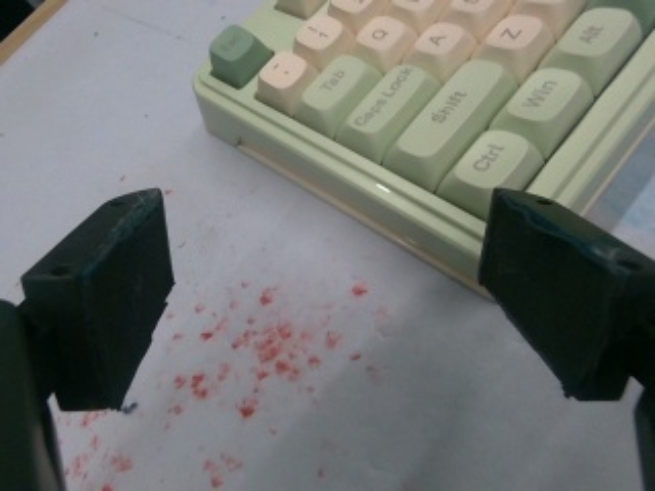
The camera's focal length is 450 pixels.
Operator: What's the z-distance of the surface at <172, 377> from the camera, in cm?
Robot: Looks like 14.7 centimeters.
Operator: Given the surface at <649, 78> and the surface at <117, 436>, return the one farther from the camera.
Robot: The surface at <117, 436> is further.
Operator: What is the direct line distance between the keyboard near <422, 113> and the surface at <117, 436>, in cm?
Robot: It comes to 14.1 centimeters.
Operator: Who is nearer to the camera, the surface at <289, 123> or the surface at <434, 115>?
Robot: the surface at <434, 115>
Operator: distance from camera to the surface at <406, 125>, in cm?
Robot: Estimated at 13.2 centimeters.
